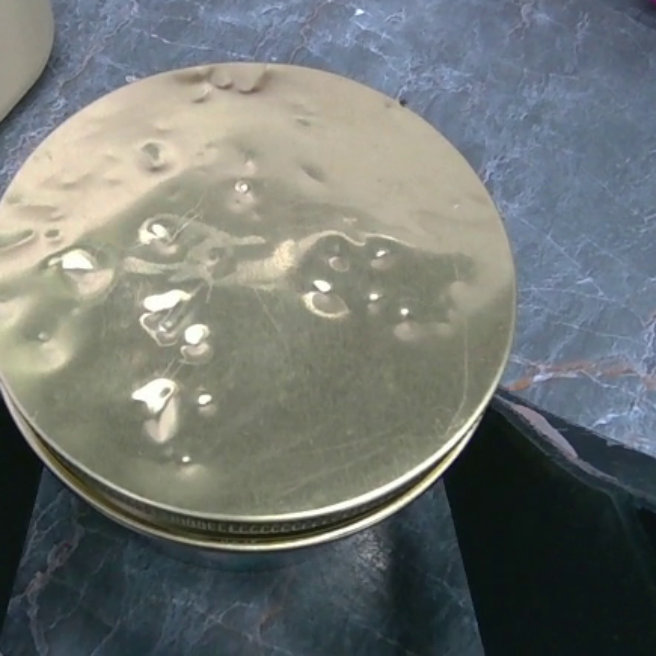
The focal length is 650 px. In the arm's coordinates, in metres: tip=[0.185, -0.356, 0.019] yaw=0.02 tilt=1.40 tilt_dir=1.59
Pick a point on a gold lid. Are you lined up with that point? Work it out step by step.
Gold lid: pixel (249, 293)
Going straight down, the gripper lands at: (240, 377)
Gap right in the picture ≈ 0.002 m
Gap up in the picture ≈ -0.011 m (measured in the arm's xy plane; from this camera angle, the point appears above the landing spot)
Picture right, in the arm's axes = (cos(yaw), sin(yaw)) = (cos(0.02), sin(0.02)) = (1.000, 0.020)
Picture up, in the arm's axes = (-sin(yaw), cos(yaw)) = (-0.020, 1.000)
Move = gap right × picture right + gap up × picture up = 0.002 × (1.000, 0.020) + (-0.011) × (-0.020, 1.000) = (0.002, -0.011) m
Goal = tip + move = (0.185, -0.356) + (0.002, -0.011) = (0.187, -0.367) m
Distance to move = √(0.002² + (-0.011)²) = 0.011 m
Lined up (within 0.02 m)? 0.011 < 0.02, so yes
